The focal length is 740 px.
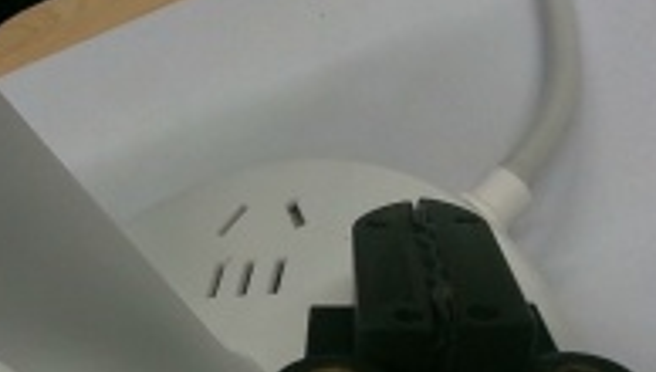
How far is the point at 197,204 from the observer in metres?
0.159

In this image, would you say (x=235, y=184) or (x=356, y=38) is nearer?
(x=235, y=184)

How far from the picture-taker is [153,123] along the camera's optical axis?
0.237 meters

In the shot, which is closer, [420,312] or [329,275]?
[420,312]

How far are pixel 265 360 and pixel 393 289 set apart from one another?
1.32 inches

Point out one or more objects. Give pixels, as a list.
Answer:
- cord (559, 52)

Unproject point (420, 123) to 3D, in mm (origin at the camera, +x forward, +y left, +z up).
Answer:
(192, -24, 16)

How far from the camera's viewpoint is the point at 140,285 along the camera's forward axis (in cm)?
9.4

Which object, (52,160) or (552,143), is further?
(552,143)

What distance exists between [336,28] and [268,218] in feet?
0.345

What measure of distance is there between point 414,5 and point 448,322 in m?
0.164

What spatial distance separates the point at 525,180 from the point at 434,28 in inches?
2.78

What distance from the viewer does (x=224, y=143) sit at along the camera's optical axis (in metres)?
0.216

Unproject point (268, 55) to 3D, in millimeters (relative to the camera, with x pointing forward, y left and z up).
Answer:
(238, 19, 41)

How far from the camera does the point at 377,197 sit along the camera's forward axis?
0.140m

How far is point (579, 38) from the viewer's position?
0.192 meters

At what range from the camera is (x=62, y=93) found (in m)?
0.272

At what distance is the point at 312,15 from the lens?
0.801 ft
